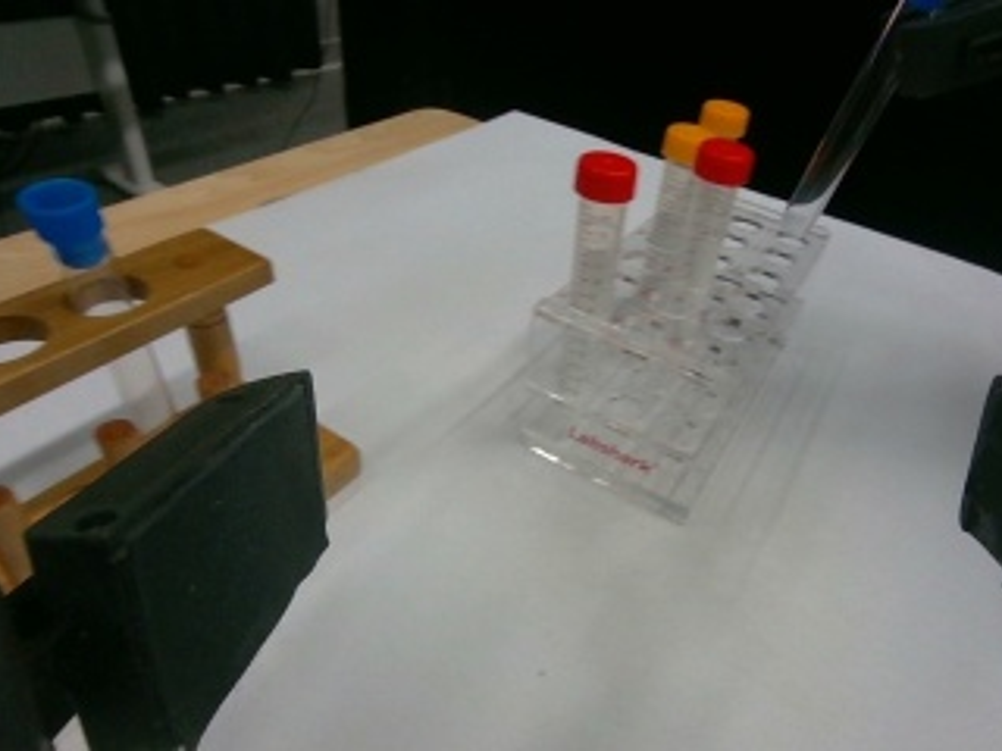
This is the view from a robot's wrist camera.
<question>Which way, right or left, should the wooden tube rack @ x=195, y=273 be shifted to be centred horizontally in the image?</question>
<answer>right</answer>
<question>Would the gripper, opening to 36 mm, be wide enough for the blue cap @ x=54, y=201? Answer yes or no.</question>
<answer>Yes</answer>
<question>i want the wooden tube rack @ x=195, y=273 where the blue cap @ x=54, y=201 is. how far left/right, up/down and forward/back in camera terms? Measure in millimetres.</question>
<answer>left by 12; up by 12; back by 44</answer>
